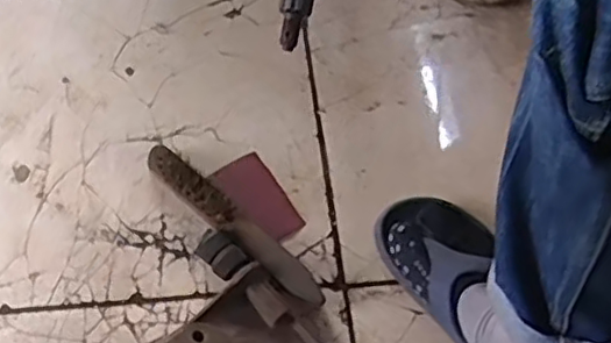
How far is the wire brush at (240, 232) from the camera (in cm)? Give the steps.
Edges: (152, 149), (322, 303)
Real size across the line of sight ≈ 23.6 cm
Size in pixels = sqrt((322 - 152)^2 + (303 - 149)^2) = 229 px
Focal length ≈ 710 px
Depth = focal length * real size / size in pixels = 710 * 23.6 / 229 = 73.2 cm
